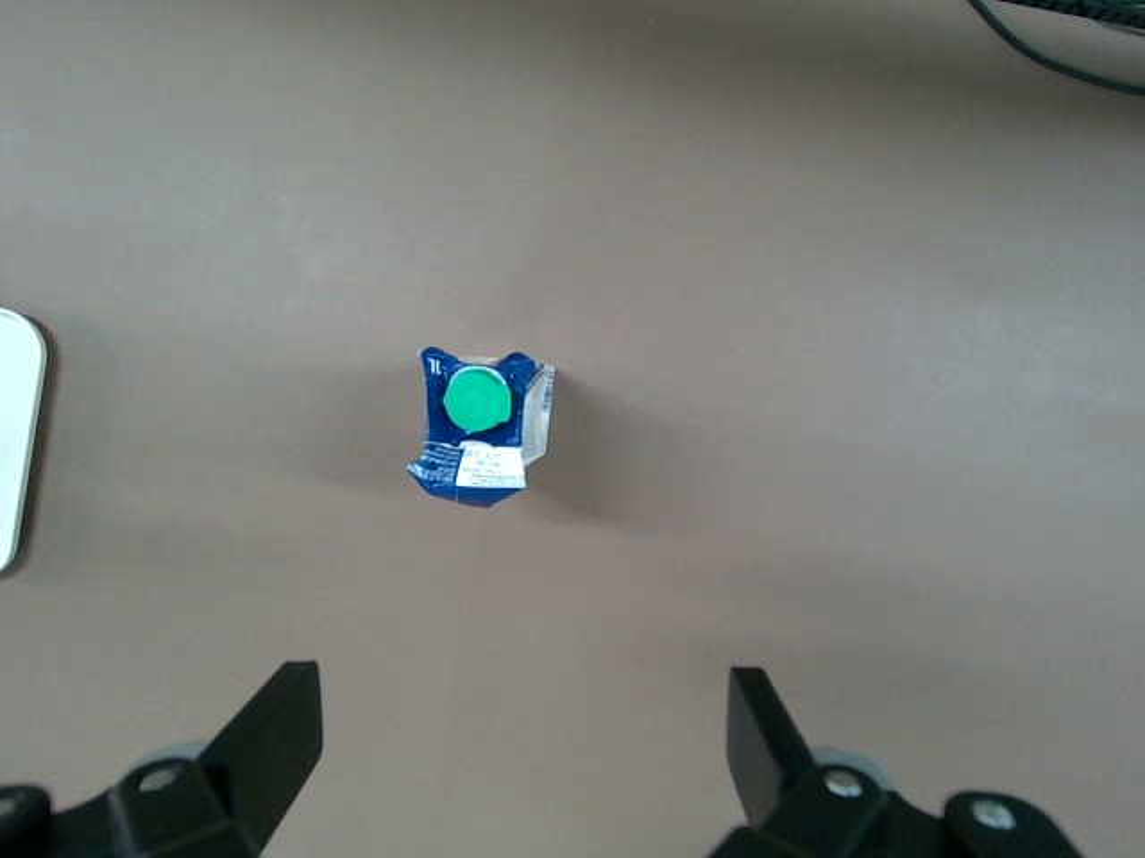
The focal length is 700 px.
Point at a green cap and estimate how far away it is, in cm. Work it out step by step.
Pixel: (478, 397)
Opposite edges: (444, 399), (510, 399)
Size in pixels = 510 - 444 = 66 px
Real size ~ 3.3 cm
Depth = focal length * real size / size in pixels = 700 * 3.3 / 66 = 35.0 cm
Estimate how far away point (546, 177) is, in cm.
53.3
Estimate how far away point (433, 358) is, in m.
0.36
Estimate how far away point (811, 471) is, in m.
0.55
